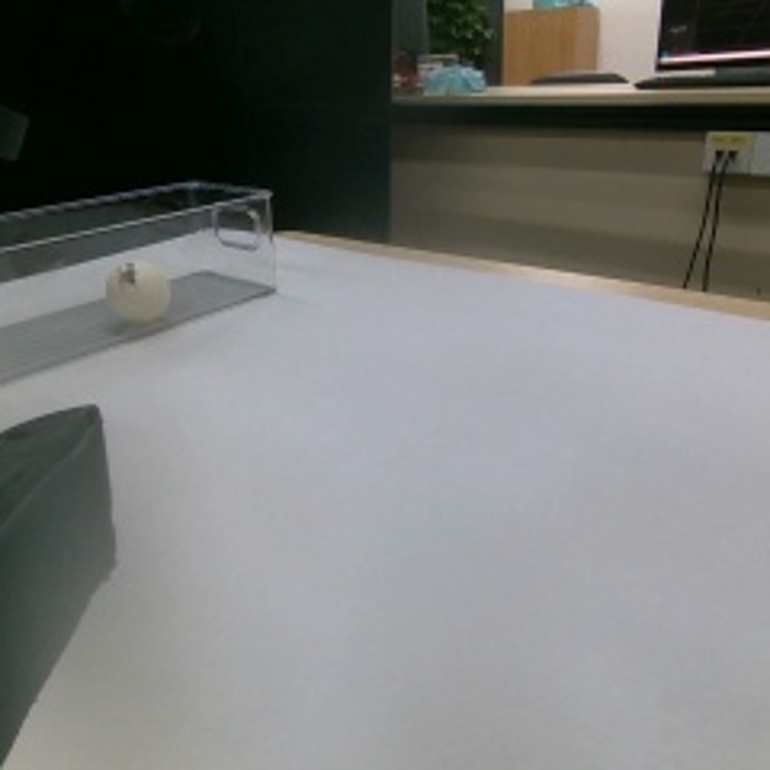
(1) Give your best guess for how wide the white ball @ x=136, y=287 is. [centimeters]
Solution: I'd estimate 4cm.
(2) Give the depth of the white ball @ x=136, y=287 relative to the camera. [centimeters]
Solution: Maybe 42cm.
